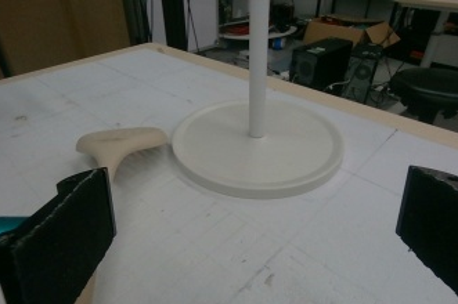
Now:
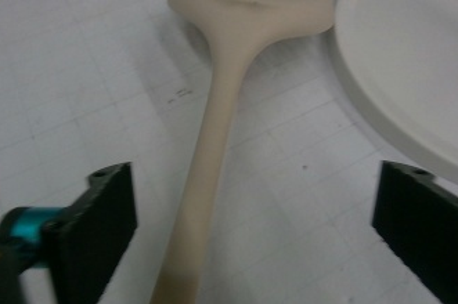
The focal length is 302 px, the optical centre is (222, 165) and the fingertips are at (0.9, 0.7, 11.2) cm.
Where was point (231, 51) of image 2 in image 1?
[110, 162]
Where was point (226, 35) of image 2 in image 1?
[106, 155]
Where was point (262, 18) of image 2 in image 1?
[123, 143]
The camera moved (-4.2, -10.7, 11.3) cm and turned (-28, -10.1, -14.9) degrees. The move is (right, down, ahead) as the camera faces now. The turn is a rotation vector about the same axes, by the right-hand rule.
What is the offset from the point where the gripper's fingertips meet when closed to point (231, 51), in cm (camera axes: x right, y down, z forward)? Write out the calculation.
Match in image 1: (110, 162)
Lens distortion: small
Corrected for the turn = (110, 162) rotated by (28, 10.1, 14.9) degrees = (181, -20)
Disparity in y = -20 - 51 = -71 px
Pixels from centre = -20 - 165 = -185 px
Depth = (focal length · move down - pixels from centre · move ahead) / disparity = (302 · (-10.7) - (-185) · 11.3) / (-71) = (-3231.4 - (-2090.5)) / (-71) = -1140.9 / (-71) = 16.1 cm
Right of the camera = (x - centre x) · depth / focal length = (231 - 222) · 16.1 / 302 = 0.5 cm
Down from the camera = (y - centre y) · depth / focal length = (51 - 165) · 16.1 / 302 = -6.1 cm
From the fingertips = (right, down, depth) - fingertips = (0.5, -6.1, 16.1) - (0.9, 0.7, 11.2) = (-0.4, -6.8, 4.9) cm
If I closed now, would that point be between the fingertips? no
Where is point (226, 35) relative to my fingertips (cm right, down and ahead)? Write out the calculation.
Match in image 1: (106, 155)
Lens distortion: small
Corrected for the turn = (106, 155) rotated by (28, 10.1, 14.9) degrees = (178, -30)
Disparity in y = -30 - 35 = -65 px
Pixels from centre = -30 - 165 = -195 px
Depth = (focal length · move down - pixels from centre · move ahead) / disparity = (302 · (-10.7) - (-195) · 11.3) / (-65) = (-3231.4 - (-2203.5)) / (-65) = -1027.9 / (-65) = 15.8 cm
Right of the camera = (x - centre x) · depth / focal length = (226 - 222) · 15.8 / 302 = 0.2 cm
Down from the camera = (y - centre y) · depth / focal length = (35 - 165) · 15.8 / 302 = -6.8 cm
From the fingertips = (right, down, depth) - fingertips = (0.2, -6.8, 15.8) - (0.9, 0.7, 11.2) = (-0.7, -7.5, 4.6) cm
If I closed now, would that point be between the fingertips? no
